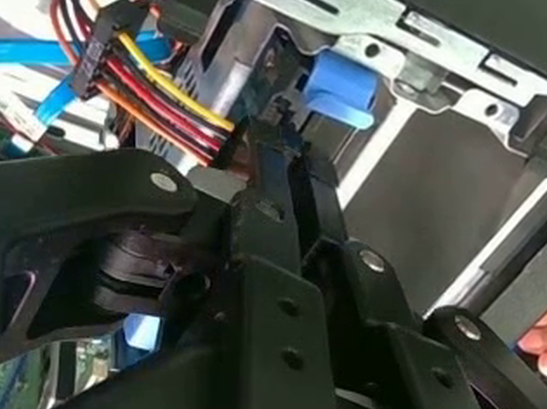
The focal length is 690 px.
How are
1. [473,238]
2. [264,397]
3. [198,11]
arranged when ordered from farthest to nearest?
[473,238], [198,11], [264,397]

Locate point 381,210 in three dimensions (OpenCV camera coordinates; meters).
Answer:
(0.041, 0.002, 0.266)

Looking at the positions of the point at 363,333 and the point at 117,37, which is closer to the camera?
the point at 363,333

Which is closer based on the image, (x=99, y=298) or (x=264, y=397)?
(x=264, y=397)

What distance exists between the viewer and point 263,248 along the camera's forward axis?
0.366ft

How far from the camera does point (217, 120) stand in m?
0.159

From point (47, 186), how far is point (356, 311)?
0.052 meters

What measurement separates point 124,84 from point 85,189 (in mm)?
63

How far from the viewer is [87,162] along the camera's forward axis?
0.104 m

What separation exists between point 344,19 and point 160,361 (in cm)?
8.3

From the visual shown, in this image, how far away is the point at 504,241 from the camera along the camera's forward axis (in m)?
0.183

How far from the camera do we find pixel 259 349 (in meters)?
0.081

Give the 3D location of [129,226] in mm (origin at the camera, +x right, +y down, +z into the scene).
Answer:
(-22, 3, 103)

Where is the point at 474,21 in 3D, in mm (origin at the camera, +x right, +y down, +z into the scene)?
(39, -36, 137)

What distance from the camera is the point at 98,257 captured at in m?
0.107

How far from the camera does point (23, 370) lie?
36.6 centimetres

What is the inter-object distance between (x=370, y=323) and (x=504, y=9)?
70mm

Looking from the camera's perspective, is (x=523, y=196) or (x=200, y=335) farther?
(x=523, y=196)

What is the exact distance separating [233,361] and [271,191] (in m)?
0.056

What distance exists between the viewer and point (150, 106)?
15.7 cm

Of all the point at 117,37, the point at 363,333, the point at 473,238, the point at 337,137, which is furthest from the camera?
the point at 473,238

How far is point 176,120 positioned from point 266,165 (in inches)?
1.14

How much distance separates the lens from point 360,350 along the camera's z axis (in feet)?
0.352
